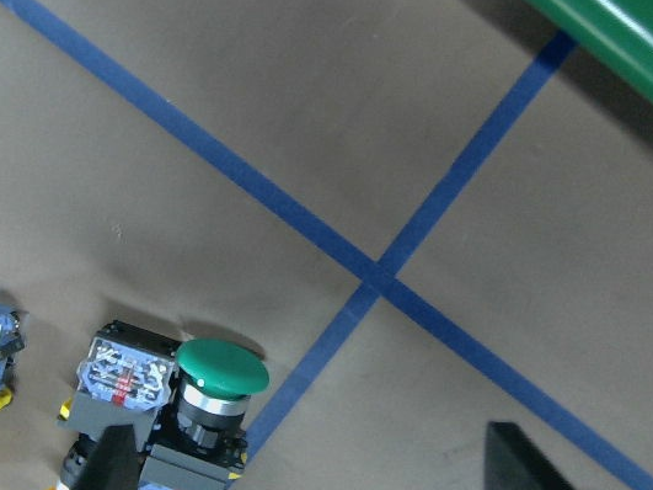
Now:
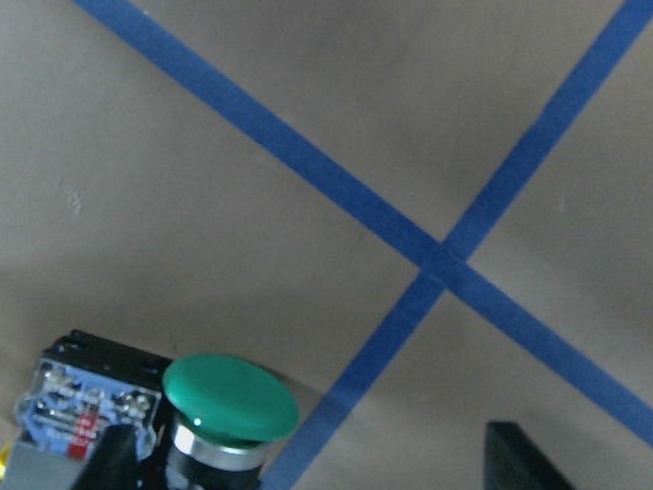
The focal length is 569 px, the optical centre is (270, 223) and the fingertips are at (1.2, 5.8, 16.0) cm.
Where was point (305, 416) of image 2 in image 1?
[278, 385]
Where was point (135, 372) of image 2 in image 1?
[157, 348]
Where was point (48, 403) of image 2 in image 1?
[99, 367]
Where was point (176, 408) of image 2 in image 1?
[185, 372]
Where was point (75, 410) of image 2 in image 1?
[117, 372]
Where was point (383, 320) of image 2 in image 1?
[334, 317]
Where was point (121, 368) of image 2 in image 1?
[148, 345]
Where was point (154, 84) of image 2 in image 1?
[173, 149]
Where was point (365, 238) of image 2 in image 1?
[322, 258]
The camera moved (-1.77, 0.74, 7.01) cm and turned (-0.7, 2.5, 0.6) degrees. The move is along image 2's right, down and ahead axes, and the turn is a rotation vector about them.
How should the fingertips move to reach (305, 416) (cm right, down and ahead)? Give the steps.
Same point in image 1: (278, 385)
Lens distortion: small
Without the rotation = (278, 385) rotated by (0.7, -2.5, -0.6) degrees = (255, 378)
Disparity in x = 255 − 305 = -50 px
Pixels from centre = 255 − 270 = -15 px
Depth = (focal length × move right − pixels from centre × move ahead) / disparity = (569 × (-1.77) − (-15) × 7.01) / (-50) = (-1007.13 − (-105.15)) / (-50) = -901.98 / (-50) = 18.0 cm
Right of the camera = (x − centre x) × depth / focal length = (305 − 270) × 18.0 / 569 = 1.1 cm
Down from the camera = (y − centre y) × depth / focal length = (416 − 223) × 18.0 / 569 = 6.1 cm
Offset = (right, down, depth) − fingertips = (1.1, 6.1, 18.0) − (1.2, 5.8, 16.0) = (-0.1, 0.3, 2.0) cm
If I closed now, would that point be between the fingertips? no
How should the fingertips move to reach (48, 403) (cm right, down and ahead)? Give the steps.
Same point in image 1: (99, 367)
Lens distortion: small
Without the rotation = (99, 367) rotated by (0.7, -2.5, -0.6) degrees = (74, 364)
Disparity in y = 364 − 403 = -39 px
Pixels from centre = 364 − 223 = 141 px
Depth = (focal length × move down − pixels from centre × move ahead) / disparity = (569 × 0.74 − 141 × 7.01) / (-39) = (421.06 − 988.41) / (-39) = -567.35 / (-39) = 14.5 cm
Right of the camera = (x − centre x) × depth / focal length = (48 − 270) × 14.5 / 569 = -5.7 cm
Down from the camera = (y − centre y) × depth / focal length = (403 − 223) × 14.5 / 569 = 4.6 cm
Offset = (right, down, depth) − fingertips = (-5.7, 4.6, 14.5) − (1.2, 5.8, 16.0) = (-6.9, -1.2, -1.5) cm
If I closed now, would that point be between the fingertips? no
